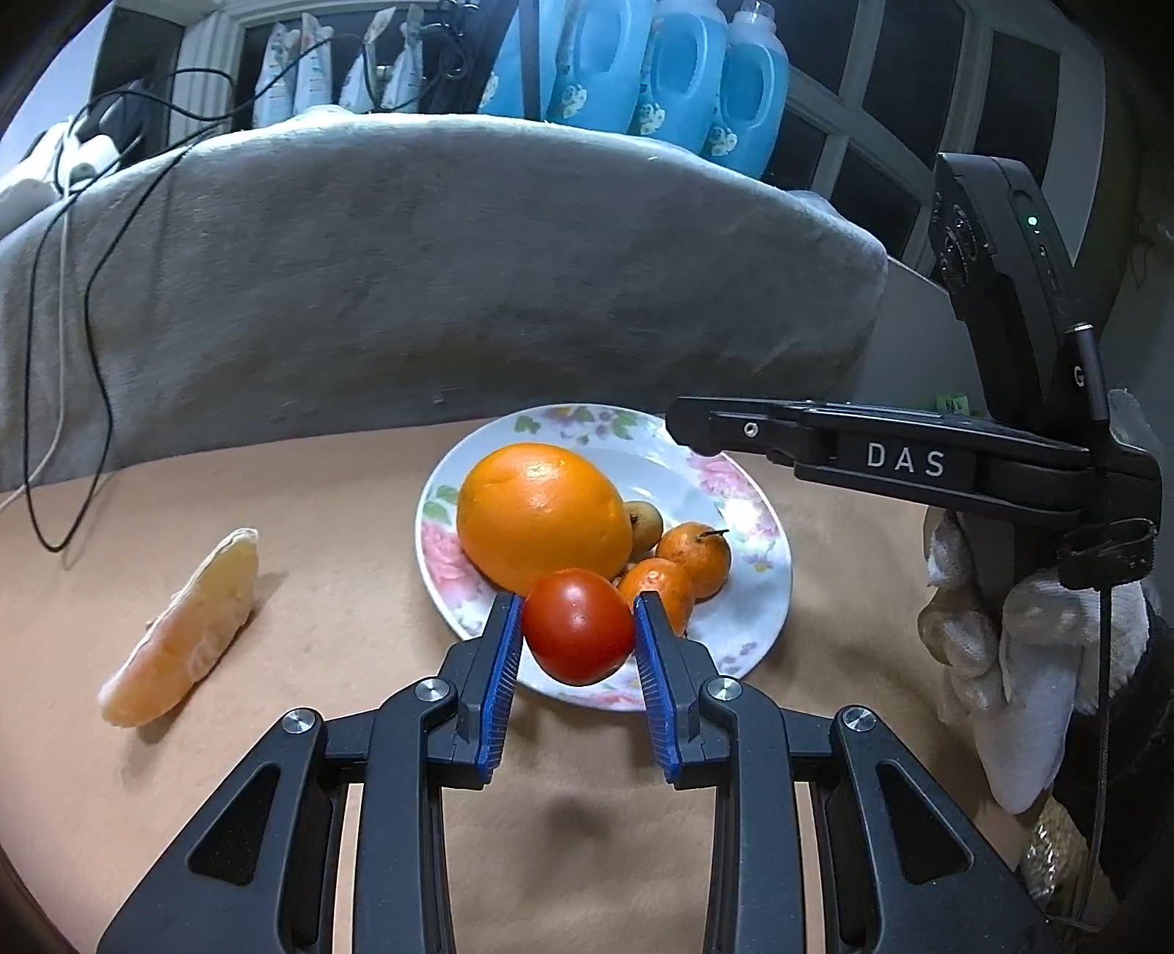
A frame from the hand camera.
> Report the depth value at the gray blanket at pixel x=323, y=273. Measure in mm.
184 mm
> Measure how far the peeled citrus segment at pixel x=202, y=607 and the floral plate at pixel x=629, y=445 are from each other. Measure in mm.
237 mm
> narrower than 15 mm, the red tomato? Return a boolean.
false
